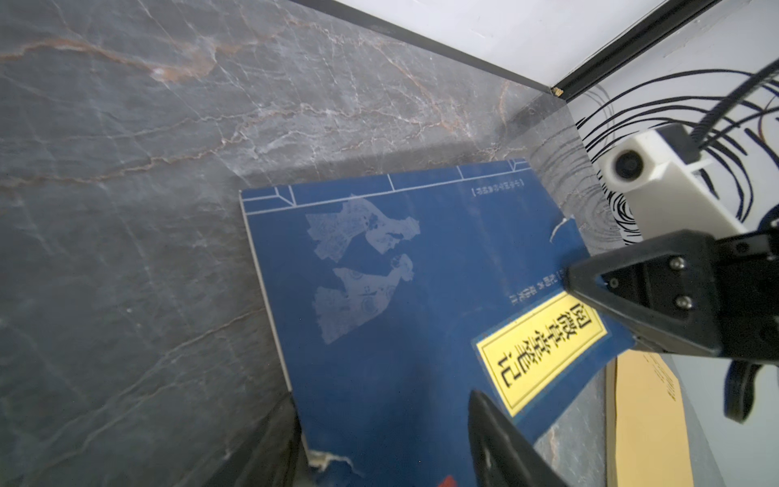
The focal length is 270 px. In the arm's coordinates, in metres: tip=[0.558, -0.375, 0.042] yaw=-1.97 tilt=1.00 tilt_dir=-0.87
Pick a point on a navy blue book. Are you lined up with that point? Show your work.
Navy blue book: pixel (380, 316)
Going straight down, the gripper lands at: (376, 398)
Offset right in the image ≈ 0.003 m
Offset up in the image ≈ 0.028 m
Image right, in the arm's axes = (cos(yaw), sin(yaw)) = (cos(-1.97), sin(-1.97)) = (-0.389, -0.921)
Image up, in the arm's axes = (-sin(yaw), cos(yaw)) = (0.921, -0.389)
Move = offset right × image right + offset up × image up = 0.003 × (-0.389, -0.921) + 0.028 × (0.921, -0.389) = (0.025, -0.014) m
New position = tip + move = (0.558, -0.375) + (0.025, -0.014) = (0.583, -0.389) m
Length of the move = √(0.025² + (-0.014)²) = 0.029 m
Lined up (within 0.02 m)? 0.029 ≥ 0.02, so no
